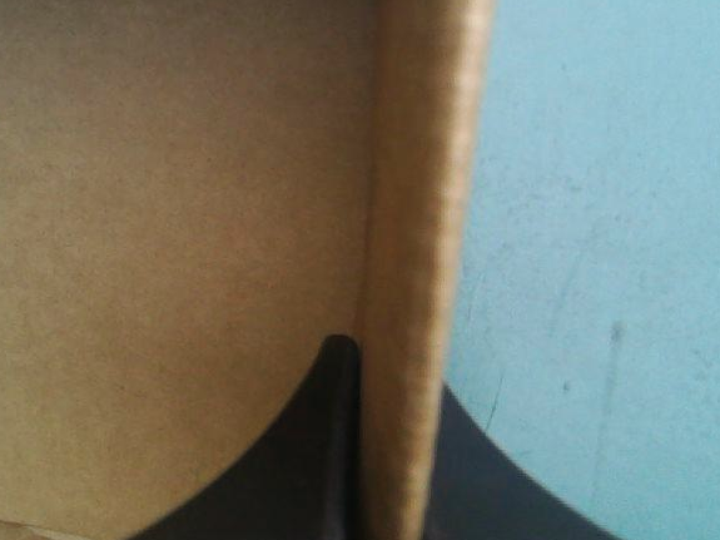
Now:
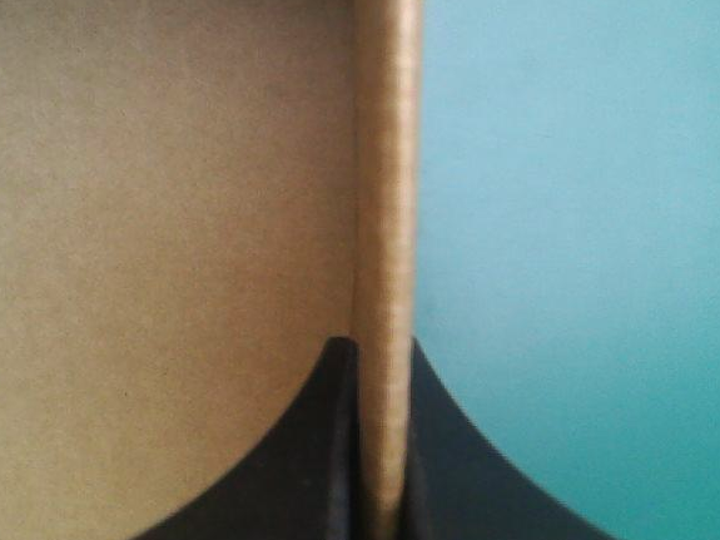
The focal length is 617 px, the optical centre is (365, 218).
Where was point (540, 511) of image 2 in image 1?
on the gripper
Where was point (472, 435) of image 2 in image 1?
on the gripper
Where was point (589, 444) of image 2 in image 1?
out of view
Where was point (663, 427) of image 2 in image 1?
out of view
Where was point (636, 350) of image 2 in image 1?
out of view
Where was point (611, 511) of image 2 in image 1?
out of view
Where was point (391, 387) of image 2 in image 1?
moved
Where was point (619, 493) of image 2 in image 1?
out of view
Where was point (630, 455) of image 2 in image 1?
out of view
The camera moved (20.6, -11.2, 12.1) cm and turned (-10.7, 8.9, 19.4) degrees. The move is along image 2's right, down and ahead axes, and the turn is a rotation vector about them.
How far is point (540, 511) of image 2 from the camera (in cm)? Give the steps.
Same point in image 1: it moves with the camera, so can't triangulate
Depth by eye: about 6.7 cm
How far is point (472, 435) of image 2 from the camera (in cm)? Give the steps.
Same point in image 1: it moves with the camera, so can't triangulate
Depth by eye: about 8.5 cm
